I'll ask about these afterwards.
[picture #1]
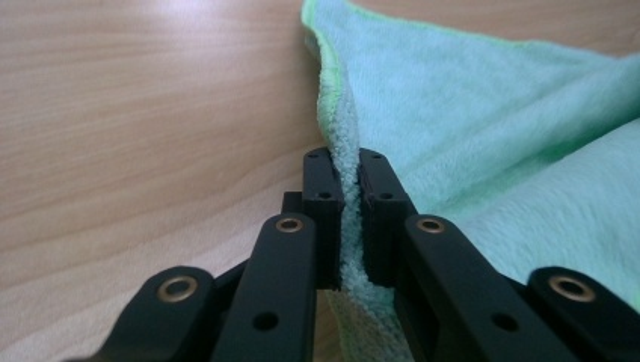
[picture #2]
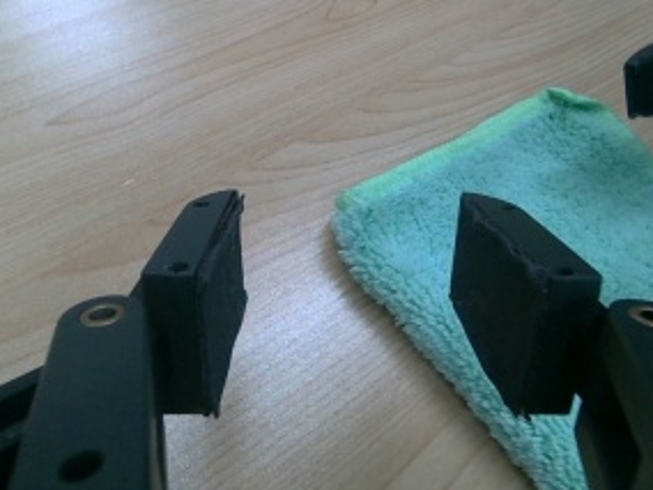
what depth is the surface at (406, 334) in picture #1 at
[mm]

72 mm

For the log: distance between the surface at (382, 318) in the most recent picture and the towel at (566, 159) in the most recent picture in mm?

97 mm

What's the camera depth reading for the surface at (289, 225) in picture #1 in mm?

79 mm

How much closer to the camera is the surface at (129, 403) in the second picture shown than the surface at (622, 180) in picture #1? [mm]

69 mm

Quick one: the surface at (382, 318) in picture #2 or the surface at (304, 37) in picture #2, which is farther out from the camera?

the surface at (304, 37) in picture #2

